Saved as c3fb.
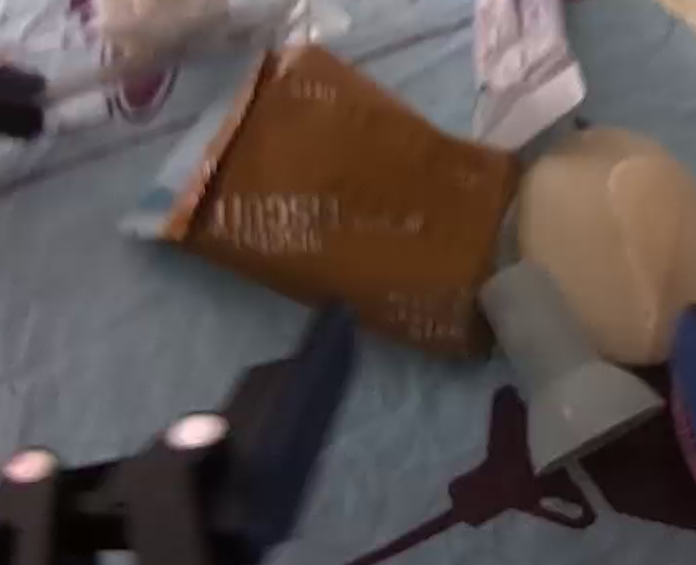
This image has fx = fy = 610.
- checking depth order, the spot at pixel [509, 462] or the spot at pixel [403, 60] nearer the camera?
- the spot at pixel [509, 462]
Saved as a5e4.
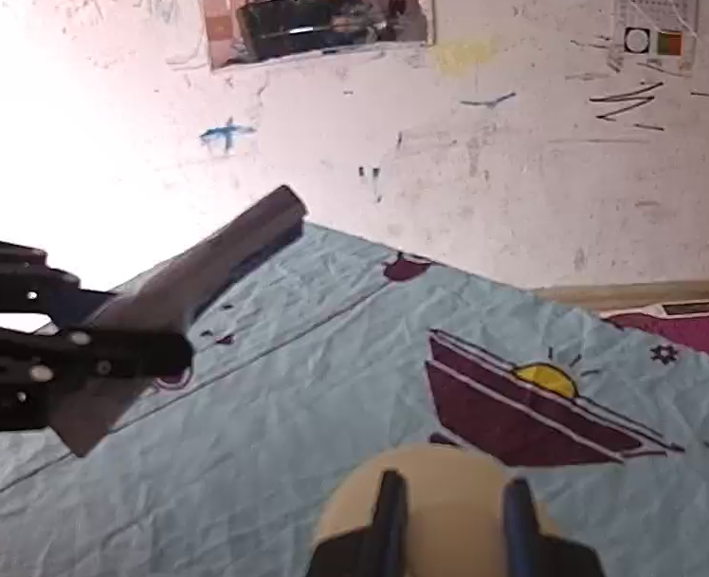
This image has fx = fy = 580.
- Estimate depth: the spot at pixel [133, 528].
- approximately 244mm
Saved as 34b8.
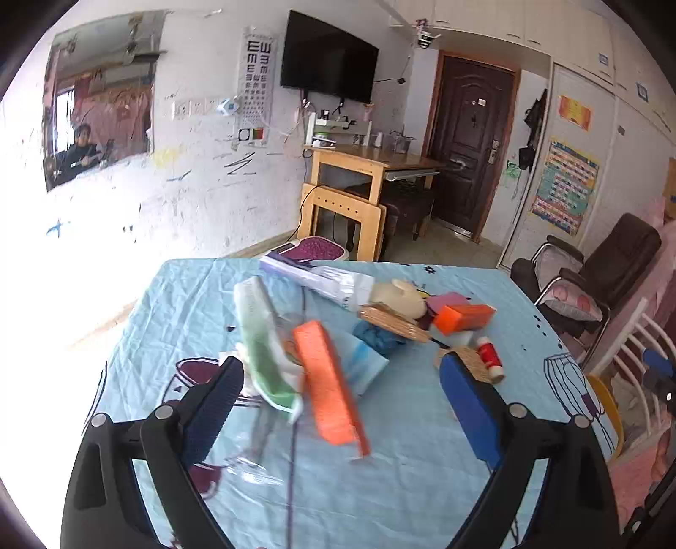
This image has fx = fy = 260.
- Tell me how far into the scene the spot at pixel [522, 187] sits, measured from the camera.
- approximately 1918mm
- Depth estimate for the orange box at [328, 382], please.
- approximately 185mm
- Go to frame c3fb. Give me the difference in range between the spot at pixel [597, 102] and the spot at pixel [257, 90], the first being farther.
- approximately 52mm
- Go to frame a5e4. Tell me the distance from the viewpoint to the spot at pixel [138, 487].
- approximately 268mm
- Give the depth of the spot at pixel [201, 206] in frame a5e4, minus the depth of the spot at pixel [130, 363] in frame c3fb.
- 1460mm
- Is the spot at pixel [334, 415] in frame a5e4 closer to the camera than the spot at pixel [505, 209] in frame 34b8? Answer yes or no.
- yes
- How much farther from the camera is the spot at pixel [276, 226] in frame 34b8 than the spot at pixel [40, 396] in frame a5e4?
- 1612mm
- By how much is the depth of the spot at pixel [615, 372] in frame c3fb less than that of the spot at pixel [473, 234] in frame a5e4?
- 1498mm
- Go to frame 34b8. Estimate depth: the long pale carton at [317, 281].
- approximately 297mm
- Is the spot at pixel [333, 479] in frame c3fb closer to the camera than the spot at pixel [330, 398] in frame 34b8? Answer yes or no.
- yes
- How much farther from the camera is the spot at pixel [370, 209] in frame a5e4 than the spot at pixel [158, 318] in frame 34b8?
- 1374mm
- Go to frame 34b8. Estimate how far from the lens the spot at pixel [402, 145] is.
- approximately 1935mm
